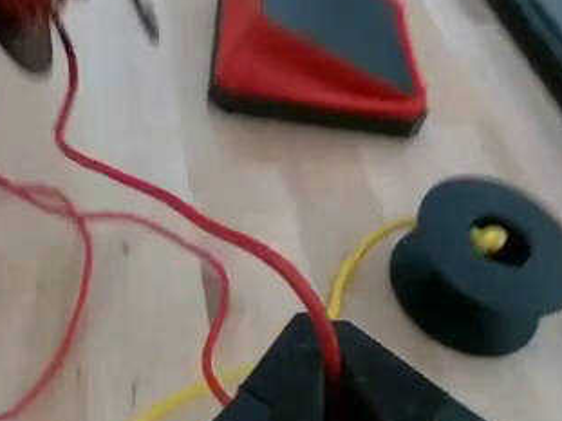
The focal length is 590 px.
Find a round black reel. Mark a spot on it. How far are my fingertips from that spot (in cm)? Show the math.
Where the fingertips would meet: at (327, 341), depth ≈ 10.9 cm
Round black reel: at (477, 299), depth ≈ 20.8 cm
Forward = object depth - fingertip depth = 20.8 - 10.9 = 9.9 cm
Right of the fingertips ≈ 6.3 cm
Down from the fingertips ≈ 0.2 cm
Straight-line distance = √(forward² + right² + down²) = √(9.9² + 6.3² + 0.2²) = 11.7 cm
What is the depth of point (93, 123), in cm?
27.3
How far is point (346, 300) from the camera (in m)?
0.24
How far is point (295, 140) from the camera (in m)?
0.29
